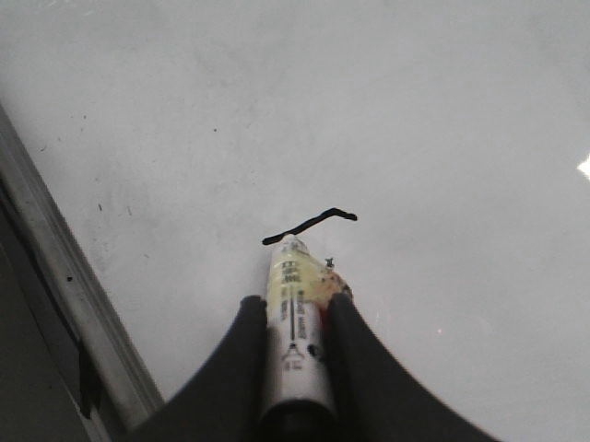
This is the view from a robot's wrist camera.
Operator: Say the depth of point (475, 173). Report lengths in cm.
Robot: 18.6 cm
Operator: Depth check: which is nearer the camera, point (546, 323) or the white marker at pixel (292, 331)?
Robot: the white marker at pixel (292, 331)
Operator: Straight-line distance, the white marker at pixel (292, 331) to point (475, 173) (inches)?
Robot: 4.9 in
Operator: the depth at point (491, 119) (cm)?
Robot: 18.8 cm
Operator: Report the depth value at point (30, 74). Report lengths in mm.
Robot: 278 mm
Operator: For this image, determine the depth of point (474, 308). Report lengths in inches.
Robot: 7.1 in
